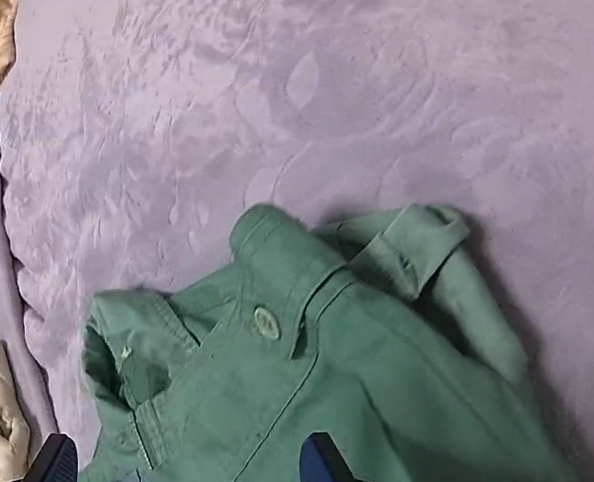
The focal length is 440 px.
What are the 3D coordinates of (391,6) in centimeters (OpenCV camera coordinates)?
(4.8, -10.5, 17.2)

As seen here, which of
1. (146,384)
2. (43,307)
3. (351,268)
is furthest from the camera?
(43,307)

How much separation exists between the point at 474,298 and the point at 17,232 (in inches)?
25.20

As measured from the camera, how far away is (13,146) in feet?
1.950

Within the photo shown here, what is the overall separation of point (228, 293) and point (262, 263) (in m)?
0.070

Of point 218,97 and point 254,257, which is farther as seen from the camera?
point 218,97

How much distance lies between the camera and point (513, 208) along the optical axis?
0.144 metres

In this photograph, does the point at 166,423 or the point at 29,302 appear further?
the point at 29,302

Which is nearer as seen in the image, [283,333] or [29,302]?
[283,333]

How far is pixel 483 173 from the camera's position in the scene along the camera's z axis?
15.2cm

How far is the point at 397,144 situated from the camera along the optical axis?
6.87 inches

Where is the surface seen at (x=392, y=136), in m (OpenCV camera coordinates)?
(0.041, -0.044, 0.176)

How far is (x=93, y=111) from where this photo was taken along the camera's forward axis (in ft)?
1.203

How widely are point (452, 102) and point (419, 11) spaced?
4.4cm

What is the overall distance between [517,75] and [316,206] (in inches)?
4.30

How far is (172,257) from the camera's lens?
275 mm

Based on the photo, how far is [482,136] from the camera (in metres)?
0.150

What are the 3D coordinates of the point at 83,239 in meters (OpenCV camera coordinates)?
(-0.188, -0.006, 0.354)

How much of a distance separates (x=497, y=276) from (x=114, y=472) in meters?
0.341

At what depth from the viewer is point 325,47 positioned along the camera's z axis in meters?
0.196

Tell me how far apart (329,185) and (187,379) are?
0.139m

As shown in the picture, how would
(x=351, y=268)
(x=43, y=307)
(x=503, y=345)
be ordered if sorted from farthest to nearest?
(x=43, y=307)
(x=351, y=268)
(x=503, y=345)

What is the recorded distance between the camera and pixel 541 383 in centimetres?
13.6
